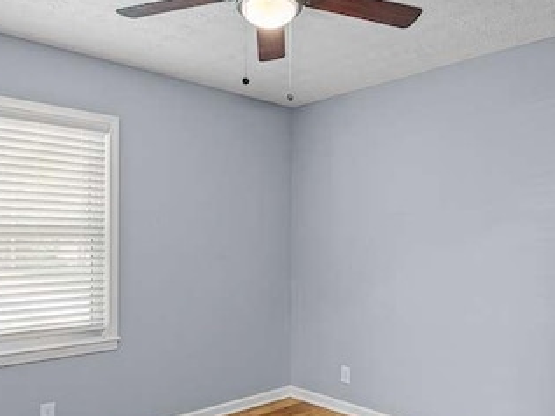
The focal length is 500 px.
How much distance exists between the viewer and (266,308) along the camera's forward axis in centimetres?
426

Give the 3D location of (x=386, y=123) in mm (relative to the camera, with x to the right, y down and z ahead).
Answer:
(820, -627, 3858)

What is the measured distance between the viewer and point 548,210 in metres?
2.97

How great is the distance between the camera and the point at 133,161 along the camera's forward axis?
139 inches

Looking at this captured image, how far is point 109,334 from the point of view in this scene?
3303 millimetres

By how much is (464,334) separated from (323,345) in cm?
128

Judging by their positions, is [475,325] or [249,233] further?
[249,233]

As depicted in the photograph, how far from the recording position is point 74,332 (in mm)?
3185

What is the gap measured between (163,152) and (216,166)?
0.46m

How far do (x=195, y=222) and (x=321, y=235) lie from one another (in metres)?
1.09

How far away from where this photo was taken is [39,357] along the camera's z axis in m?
2.99

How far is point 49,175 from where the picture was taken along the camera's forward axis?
3.15 m

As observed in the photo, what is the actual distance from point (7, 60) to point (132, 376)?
2130 millimetres

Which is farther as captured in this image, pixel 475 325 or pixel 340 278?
pixel 340 278

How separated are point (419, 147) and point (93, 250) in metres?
2.36

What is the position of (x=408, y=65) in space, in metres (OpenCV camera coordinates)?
(0.90, -0.96, 3.53)

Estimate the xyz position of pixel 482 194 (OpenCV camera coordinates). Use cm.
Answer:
(133, -8, 328)

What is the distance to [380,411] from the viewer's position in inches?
145

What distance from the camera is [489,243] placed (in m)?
3.22

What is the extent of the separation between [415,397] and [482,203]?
4.74 ft
